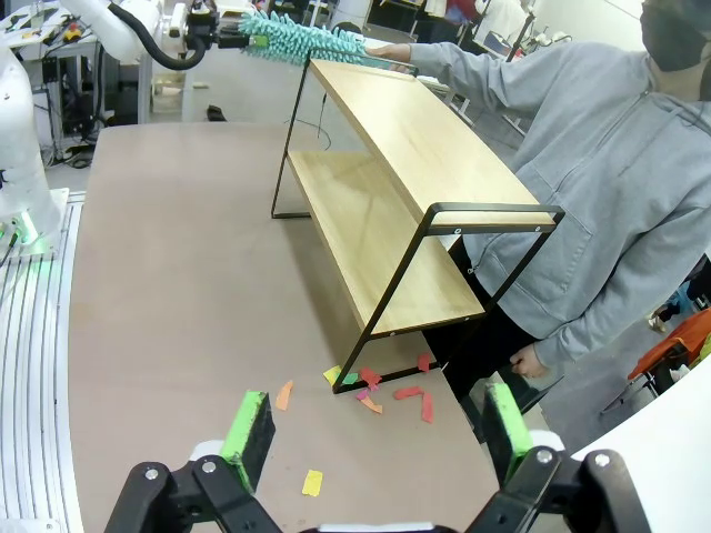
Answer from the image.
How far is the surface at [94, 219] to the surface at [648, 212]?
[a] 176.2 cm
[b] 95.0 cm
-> [b]
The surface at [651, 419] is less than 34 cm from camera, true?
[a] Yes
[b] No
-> [b]
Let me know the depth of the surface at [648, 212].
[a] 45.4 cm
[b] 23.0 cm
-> [a]
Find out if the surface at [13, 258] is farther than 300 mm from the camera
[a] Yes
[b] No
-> [a]
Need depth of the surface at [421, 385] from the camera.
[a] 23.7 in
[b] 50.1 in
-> [a]
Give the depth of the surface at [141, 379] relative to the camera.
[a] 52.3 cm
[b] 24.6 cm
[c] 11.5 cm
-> [a]
